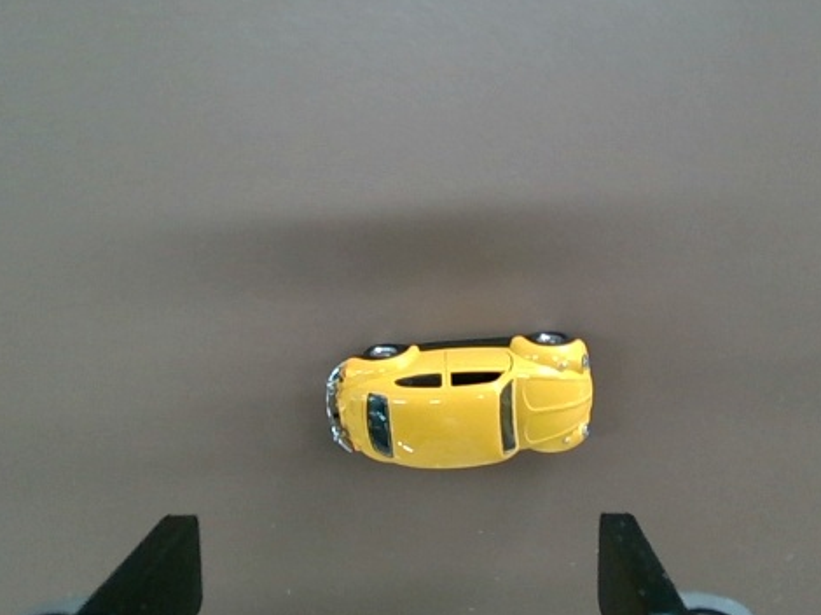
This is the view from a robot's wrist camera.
Edge to edge, the yellow beetle car @ (444,402) spans 5 cm.
The real-world length of the yellow beetle car @ (444,402) comes to approximately 11 cm.
